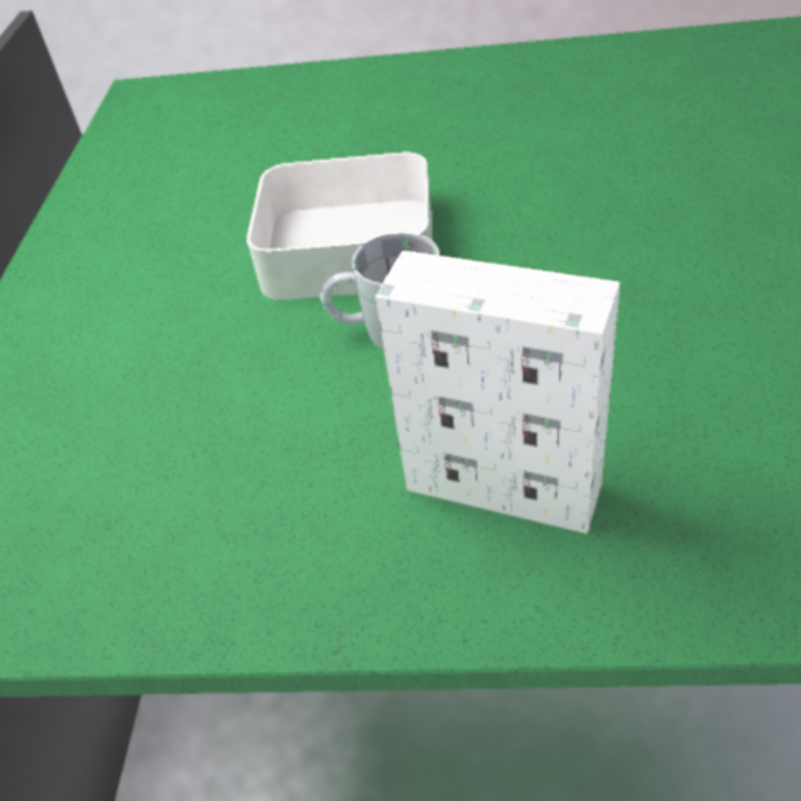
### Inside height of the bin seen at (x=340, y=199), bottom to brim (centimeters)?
6.3

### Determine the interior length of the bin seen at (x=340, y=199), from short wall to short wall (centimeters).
18.7

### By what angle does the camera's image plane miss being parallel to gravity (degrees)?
45

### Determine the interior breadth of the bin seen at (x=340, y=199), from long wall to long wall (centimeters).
16.7

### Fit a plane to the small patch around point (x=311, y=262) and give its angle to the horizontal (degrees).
90

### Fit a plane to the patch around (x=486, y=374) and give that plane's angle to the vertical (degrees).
0

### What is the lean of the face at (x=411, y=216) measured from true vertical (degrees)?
90

